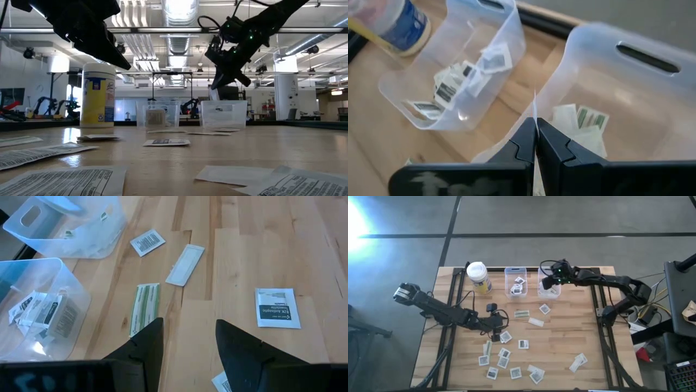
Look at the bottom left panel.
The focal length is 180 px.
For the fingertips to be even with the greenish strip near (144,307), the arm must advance 15 cm.
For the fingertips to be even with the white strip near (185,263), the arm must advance 21 cm.
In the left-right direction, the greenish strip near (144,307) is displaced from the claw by 6 cm left.
